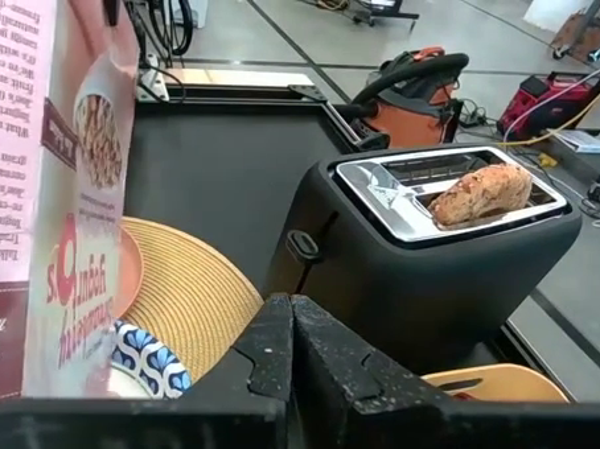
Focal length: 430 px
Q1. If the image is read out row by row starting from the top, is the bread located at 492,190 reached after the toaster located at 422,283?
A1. no

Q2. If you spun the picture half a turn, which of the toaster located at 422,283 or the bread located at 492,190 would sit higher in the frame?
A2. the toaster

